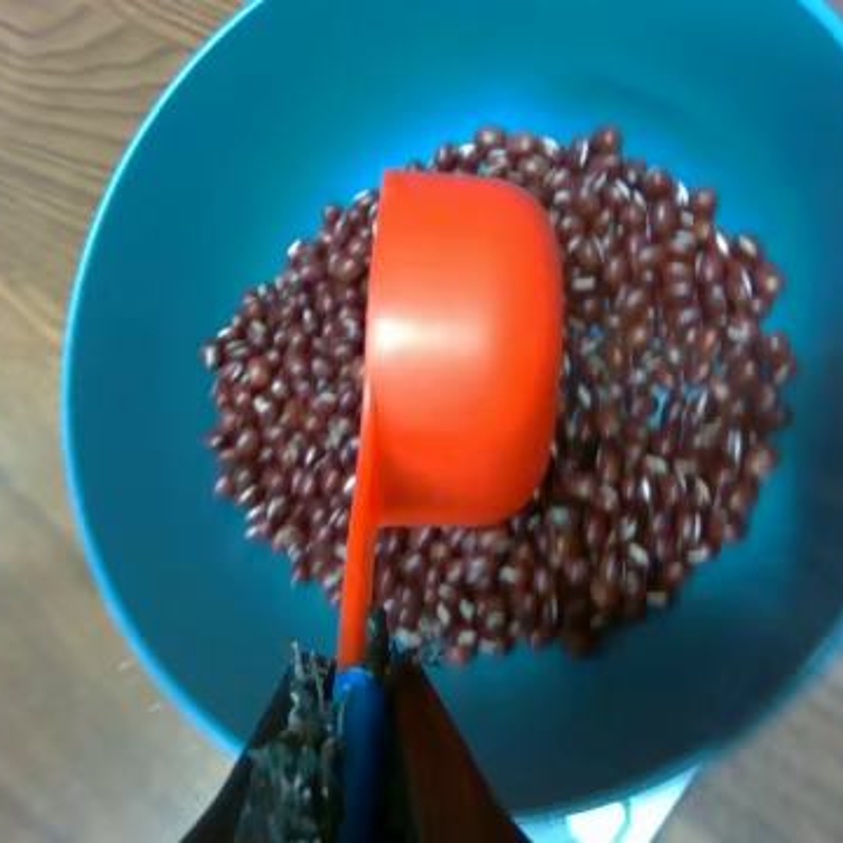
Q: With respect to the gripper, is the bowl near 329,85 located on the left or on the right?
A: left
Q: how far forward must the claw go to be level with the bowl near 329,85
A rough figure will do.
A: about 12 cm
Q: need to line the fingers up with the orange scoop near 464,277, which way, left or right?
A: right
Q: how much further does the gripper need to advance to be level with the orange scoop near 464,277
A rough figure will do.
A: about 4 cm
